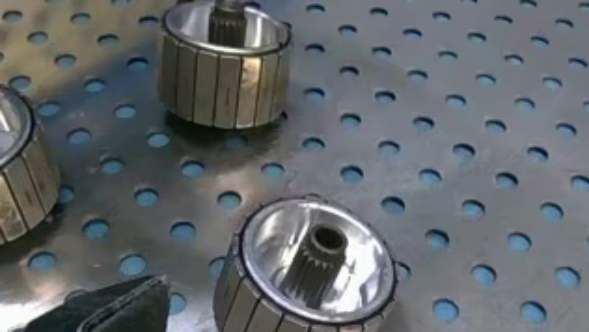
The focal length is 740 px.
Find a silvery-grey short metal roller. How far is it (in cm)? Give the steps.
Pixel: (308, 282)
Endpoints: (226, 256), (378, 327)
Apparent span = √((378 - 226)² + (327 - 256)²) = 168 px
Actual span ≈ 3.3 cm
Distance from the camera = focal length × actual span / apparent span = 740 × 3.3 / 168 = 14.5 cm
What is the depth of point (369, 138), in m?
0.211
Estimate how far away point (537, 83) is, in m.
0.232
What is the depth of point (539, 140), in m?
0.216
